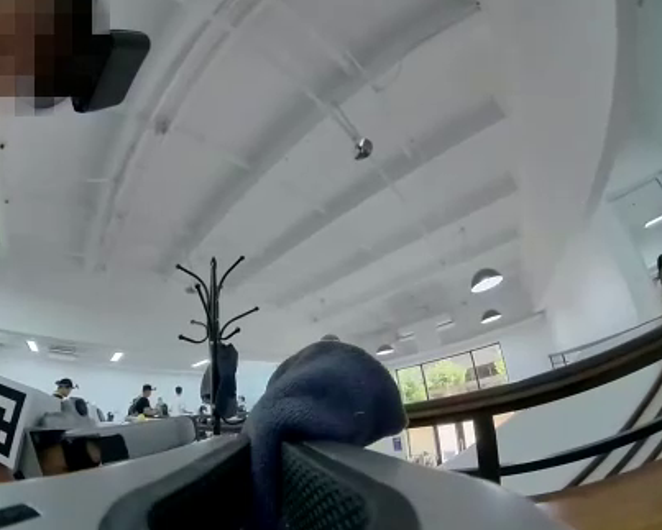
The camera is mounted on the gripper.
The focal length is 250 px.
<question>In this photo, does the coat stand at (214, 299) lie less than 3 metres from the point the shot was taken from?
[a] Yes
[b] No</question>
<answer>a</answer>
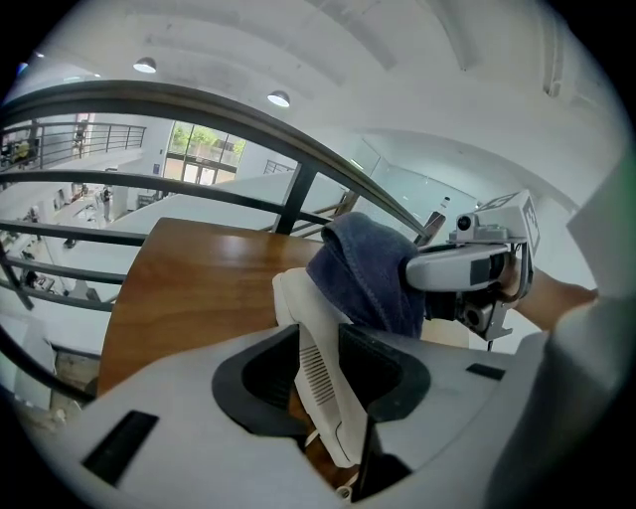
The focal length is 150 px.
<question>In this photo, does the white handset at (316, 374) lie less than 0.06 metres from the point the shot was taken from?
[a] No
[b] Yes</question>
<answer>a</answer>
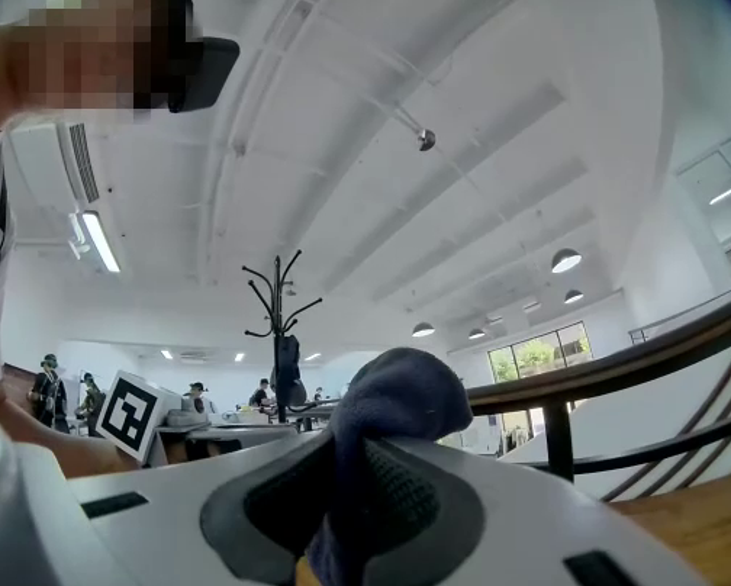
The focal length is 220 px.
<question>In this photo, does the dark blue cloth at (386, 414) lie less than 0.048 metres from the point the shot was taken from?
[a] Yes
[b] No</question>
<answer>b</answer>
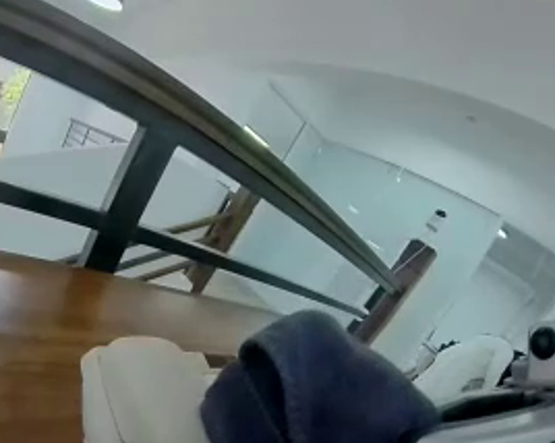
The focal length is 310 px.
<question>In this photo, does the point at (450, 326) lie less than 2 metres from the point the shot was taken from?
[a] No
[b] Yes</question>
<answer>a</answer>
